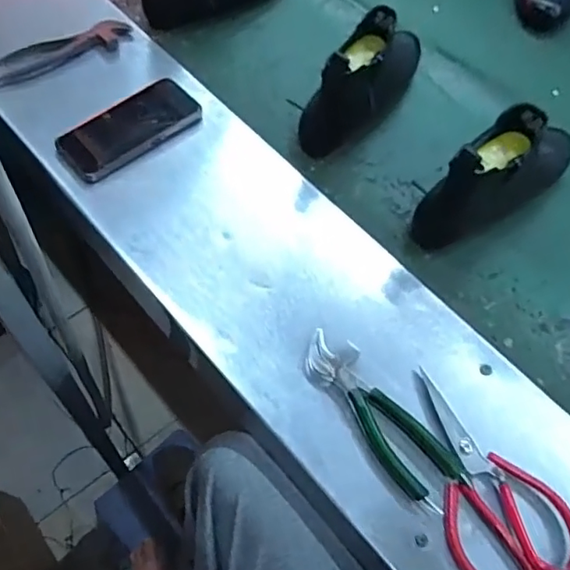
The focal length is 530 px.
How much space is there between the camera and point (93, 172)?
0.63m

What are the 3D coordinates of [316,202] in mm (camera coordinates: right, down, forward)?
(33, -91, 629)

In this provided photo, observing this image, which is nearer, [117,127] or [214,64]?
[117,127]

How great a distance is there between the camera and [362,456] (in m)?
0.48

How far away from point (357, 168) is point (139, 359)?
2.625ft

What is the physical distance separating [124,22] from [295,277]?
17.90 inches

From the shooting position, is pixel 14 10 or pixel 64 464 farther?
pixel 64 464

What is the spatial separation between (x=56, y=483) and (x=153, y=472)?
15.54 inches

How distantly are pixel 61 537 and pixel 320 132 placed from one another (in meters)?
1.01

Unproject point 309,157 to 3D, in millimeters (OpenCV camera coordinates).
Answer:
(27, -158, 705)

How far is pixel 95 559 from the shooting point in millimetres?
1052

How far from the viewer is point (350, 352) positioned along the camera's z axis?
528mm

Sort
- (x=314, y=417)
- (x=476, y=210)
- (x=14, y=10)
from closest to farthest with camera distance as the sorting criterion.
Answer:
(x=314, y=417) → (x=476, y=210) → (x=14, y=10)

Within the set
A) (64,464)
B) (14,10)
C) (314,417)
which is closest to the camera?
(314,417)

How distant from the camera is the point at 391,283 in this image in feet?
1.92

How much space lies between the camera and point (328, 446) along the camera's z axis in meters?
0.48

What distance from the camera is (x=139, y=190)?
619 mm

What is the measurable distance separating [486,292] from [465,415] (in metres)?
0.17

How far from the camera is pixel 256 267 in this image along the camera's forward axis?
1.917 ft

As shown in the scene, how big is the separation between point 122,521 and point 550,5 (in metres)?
1.07

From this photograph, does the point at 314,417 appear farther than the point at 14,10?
No

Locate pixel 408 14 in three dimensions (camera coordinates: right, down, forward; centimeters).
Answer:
(17.6, -39.4, 87.2)

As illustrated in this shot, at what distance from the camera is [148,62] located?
729 mm
